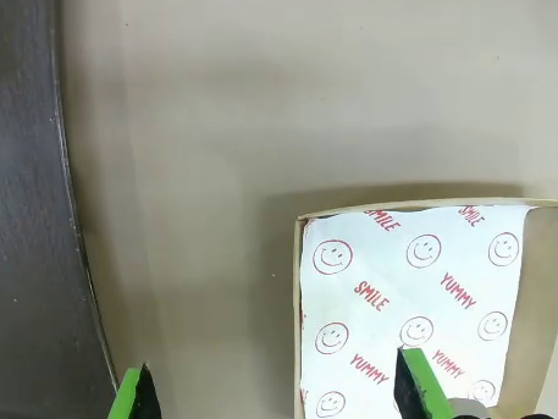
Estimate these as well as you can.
> Find the empty paper-lined box and give the pixel.
column 553, row 284
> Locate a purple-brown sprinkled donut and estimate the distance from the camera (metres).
I can't tell, because I don't see any purple-brown sprinkled donut.
